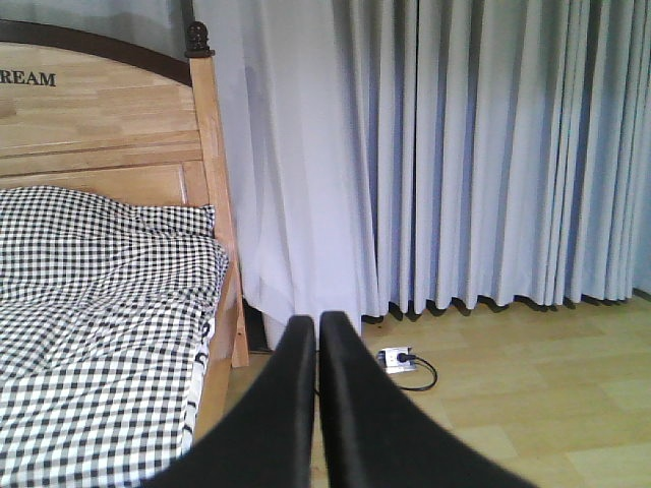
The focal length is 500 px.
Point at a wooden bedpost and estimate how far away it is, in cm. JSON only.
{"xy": [199, 55], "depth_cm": 142.1}
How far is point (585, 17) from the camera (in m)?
1.701
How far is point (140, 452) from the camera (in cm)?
70.2
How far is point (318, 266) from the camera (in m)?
1.723
